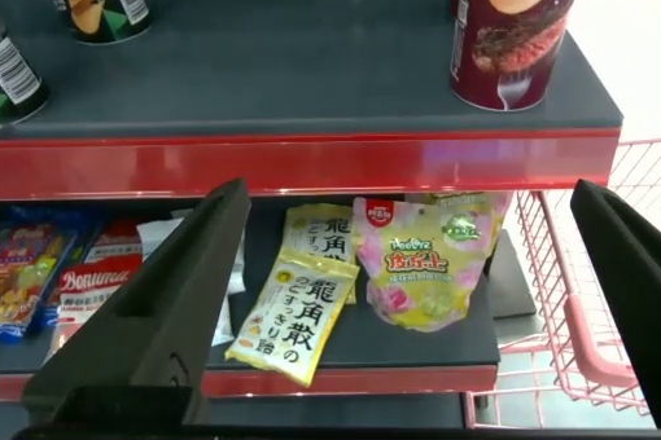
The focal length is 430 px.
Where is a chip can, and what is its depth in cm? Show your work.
Position in the image: (511, 5)
Edge pixels: (453, 39), (559, 43)
Size in pixels = sqrt((559 - 453)^2 + (43 - 39)^2) = 106 px
Actual size: about 6.2 cm
Depth = focal length * actual size / size in pixels = 430 * 6.2 / 106 = 25.2 cm
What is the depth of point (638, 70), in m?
2.163
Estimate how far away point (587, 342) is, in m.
0.388
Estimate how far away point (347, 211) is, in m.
0.746
